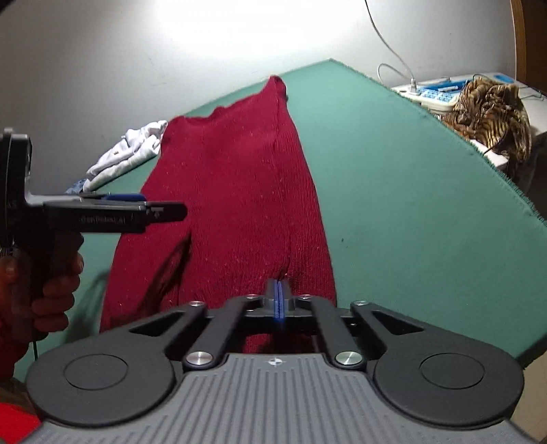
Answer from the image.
30 cm — is the spot at (391, 254) closer than that to the camera? Reply YES or NO. YES
Please determine how far apart the spot at (235, 76) and the spot at (329, 192) are. Roughly is fine. ~54 cm
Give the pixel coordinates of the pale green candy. Not in the image
